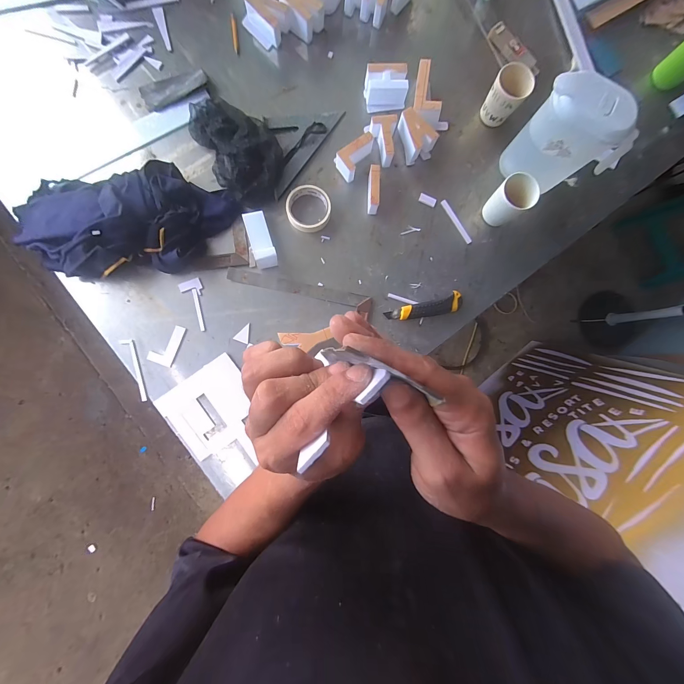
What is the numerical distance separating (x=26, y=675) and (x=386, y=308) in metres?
2.348

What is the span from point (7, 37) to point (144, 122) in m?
0.323

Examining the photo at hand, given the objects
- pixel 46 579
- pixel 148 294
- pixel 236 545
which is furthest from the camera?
pixel 46 579

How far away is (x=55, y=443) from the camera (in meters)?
1.272

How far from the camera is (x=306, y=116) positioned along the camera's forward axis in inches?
25.19

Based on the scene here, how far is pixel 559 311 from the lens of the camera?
1.468 meters

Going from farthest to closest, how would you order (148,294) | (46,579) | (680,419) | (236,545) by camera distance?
(46,579) > (680,419) > (148,294) > (236,545)

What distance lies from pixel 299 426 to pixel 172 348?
0.551m

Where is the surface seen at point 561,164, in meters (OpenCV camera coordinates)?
(0.430, -0.348, 0.583)

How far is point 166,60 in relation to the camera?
63.0cm

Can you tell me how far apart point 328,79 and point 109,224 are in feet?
1.800

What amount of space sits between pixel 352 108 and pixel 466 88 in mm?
268

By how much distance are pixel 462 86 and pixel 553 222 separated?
14.75 inches

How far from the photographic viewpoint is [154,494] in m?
1.325

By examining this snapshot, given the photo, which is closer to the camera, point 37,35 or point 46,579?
point 37,35

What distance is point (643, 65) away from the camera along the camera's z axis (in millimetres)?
745

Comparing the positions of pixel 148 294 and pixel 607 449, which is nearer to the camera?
pixel 148 294

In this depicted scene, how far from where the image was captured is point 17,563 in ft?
4.339

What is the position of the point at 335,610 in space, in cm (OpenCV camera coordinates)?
(-0.4, 17.3, 19.2)

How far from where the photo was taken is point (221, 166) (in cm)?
60.4

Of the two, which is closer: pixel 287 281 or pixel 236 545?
pixel 236 545

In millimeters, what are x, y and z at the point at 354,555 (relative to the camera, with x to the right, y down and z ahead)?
(10, 169, 236)

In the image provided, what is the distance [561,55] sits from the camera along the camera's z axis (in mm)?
728
